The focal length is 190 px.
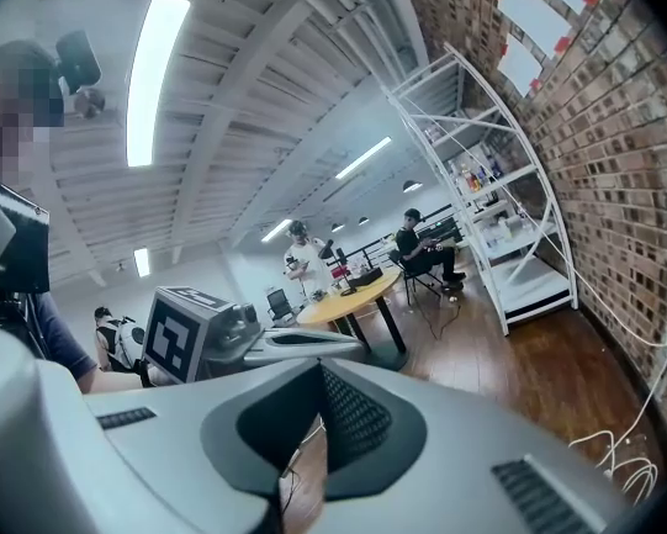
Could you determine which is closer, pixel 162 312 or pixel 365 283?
pixel 162 312

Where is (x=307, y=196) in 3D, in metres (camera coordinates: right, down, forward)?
(-0.597, -1.650, 4.159)

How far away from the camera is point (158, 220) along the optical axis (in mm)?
2254

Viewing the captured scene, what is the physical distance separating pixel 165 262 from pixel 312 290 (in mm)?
3755

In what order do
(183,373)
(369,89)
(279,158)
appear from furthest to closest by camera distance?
(279,158) > (369,89) > (183,373)

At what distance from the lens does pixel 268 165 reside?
2728 millimetres

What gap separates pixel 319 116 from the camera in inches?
85.64

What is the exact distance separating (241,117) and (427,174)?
3.586 m

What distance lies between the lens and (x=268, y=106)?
1614mm

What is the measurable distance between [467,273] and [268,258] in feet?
14.353

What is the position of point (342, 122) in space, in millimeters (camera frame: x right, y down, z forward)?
(147, -1976, 2163)

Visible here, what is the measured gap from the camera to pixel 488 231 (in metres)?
1.085

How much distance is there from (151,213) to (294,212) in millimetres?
3035

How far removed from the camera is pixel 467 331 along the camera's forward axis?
1.347m

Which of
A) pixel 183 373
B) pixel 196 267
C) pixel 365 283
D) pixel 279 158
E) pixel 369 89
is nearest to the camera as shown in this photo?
pixel 183 373

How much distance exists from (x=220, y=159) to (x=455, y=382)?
3300 mm

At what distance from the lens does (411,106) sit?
1.109 meters

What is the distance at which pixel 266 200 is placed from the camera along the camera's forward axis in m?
3.344

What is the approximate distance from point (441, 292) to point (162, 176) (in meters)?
3.830

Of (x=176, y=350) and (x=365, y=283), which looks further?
(x=365, y=283)

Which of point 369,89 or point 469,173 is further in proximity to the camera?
point 369,89

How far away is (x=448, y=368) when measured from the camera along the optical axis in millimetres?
1125

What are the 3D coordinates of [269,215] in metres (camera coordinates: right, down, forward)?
(-1.491, -1.210, 4.092)
